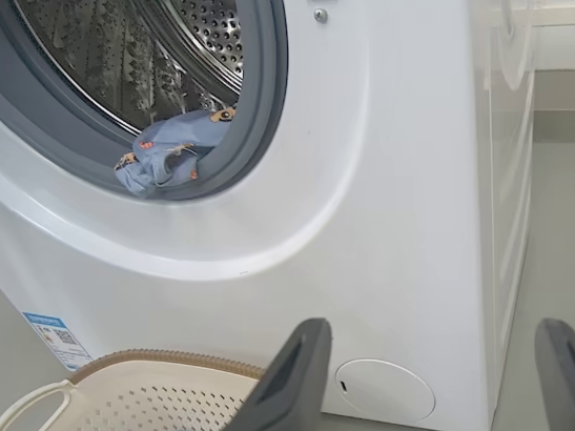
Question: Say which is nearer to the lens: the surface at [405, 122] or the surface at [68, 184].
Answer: surface at [405, 122]

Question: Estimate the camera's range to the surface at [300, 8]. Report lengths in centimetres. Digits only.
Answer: 33.6

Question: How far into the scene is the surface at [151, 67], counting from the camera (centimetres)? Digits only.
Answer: 69.2

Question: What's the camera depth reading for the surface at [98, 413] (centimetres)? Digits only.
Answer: 57.8

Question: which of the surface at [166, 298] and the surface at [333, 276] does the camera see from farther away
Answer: surface at [166, 298]

